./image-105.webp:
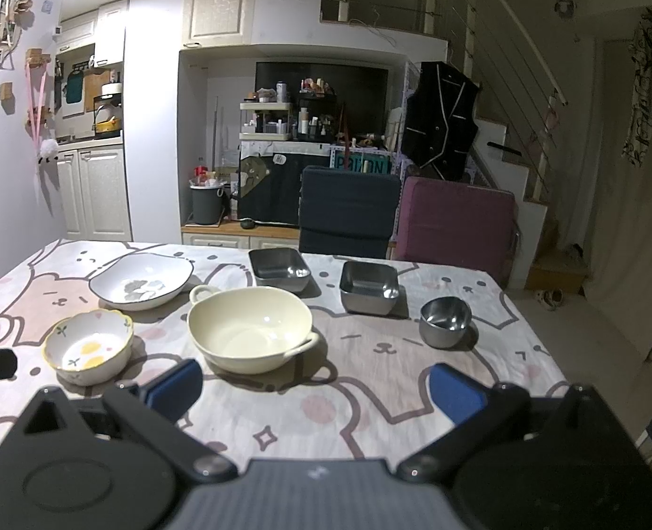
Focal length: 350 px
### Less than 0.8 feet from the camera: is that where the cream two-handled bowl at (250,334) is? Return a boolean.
False

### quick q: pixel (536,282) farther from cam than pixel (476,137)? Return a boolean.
True

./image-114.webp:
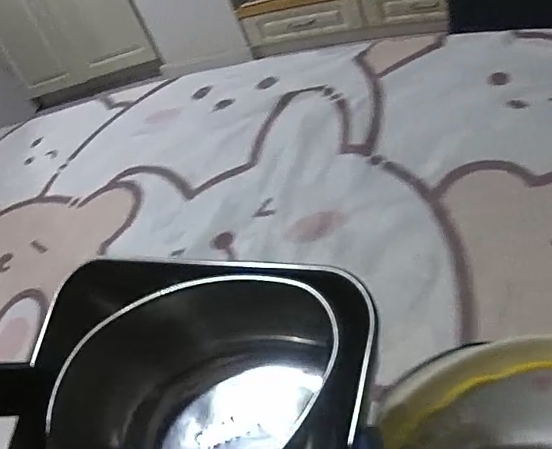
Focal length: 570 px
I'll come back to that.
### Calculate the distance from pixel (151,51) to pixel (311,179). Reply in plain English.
Straight line: 7.6 feet.

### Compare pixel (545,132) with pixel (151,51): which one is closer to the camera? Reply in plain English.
Pixel (545,132) is nearer.

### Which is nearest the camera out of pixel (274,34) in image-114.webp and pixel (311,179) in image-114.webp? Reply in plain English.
The closer one is pixel (311,179) in image-114.webp.

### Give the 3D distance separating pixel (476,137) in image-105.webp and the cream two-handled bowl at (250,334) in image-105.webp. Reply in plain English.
6.9 feet or so.

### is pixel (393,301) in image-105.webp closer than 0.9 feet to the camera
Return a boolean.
False

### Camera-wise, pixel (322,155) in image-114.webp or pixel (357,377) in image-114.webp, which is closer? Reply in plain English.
Pixel (357,377) in image-114.webp is closest.

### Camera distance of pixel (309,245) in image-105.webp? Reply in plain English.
About 4.9 feet from the camera.

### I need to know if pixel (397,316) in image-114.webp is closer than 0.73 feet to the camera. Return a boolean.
False

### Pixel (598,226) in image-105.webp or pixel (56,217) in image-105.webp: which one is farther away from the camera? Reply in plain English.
I think pixel (598,226) in image-105.webp.

